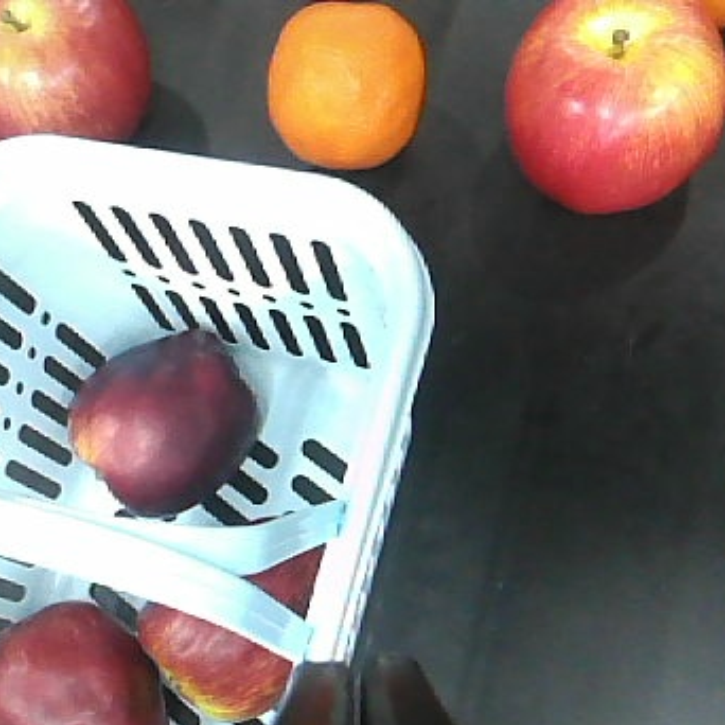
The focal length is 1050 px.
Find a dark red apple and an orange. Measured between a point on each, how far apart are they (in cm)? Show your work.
Dark red apple: at (64, 690), depth ≈ 42.4 cm
Orange: at (346, 62), depth ≈ 48.4 cm
Gap in the image plane ≈ 29.9 cm
Depth gap = 48.4 − 42.4 = 6.0 cm
Total distance = √(gap in the image plane² + depth gap²) = √(29.9² + 6.0²) = 30.5 cm
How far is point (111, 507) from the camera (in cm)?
50.2
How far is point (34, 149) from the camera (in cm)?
39.8
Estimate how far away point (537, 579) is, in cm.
46.9
